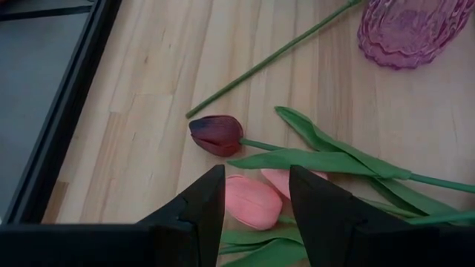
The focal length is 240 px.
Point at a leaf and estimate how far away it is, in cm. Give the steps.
Pixel: (319, 140)
Opposite edges: (280, 116), (395, 177)
Apparent size = sqrt((395 - 280)**2 + (177 - 116)**2) = 130 px
True size ~ 9.5 cm
Depth = focal length * true size / apparent size = 240 * 9.5 / 130 = 17.5 cm
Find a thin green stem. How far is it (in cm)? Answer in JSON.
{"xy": [436, 219], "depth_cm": 15.1}
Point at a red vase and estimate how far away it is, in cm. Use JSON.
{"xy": [408, 30], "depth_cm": 17.6}
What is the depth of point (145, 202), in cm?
21.0
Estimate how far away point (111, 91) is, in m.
0.263
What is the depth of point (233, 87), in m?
0.229
